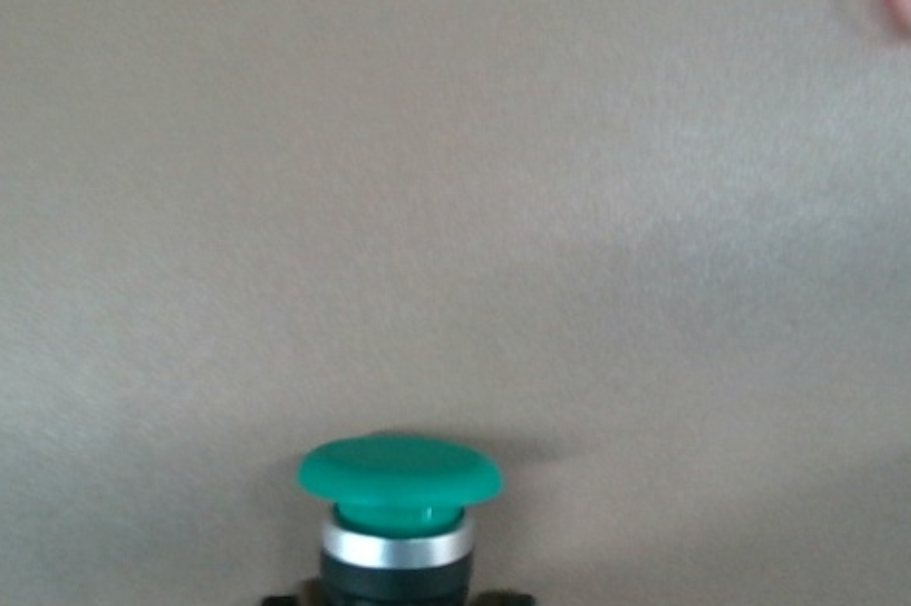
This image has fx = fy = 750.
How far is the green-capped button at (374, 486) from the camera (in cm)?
14.4
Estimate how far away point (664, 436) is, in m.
0.159
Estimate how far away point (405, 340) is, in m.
0.160
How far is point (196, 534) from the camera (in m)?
0.162
